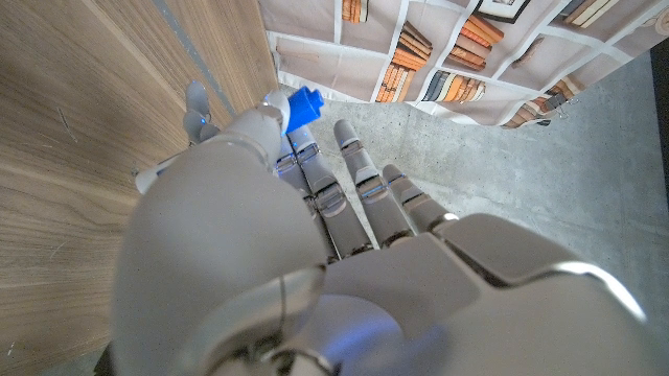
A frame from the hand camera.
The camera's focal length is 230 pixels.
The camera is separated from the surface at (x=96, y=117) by 28.4 centimeters.
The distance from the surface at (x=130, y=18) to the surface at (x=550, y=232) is 124.9 centimeters.
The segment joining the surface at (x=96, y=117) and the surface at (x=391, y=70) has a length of 69.8 centimeters.
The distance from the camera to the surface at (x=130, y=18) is 29.4 centimeters.
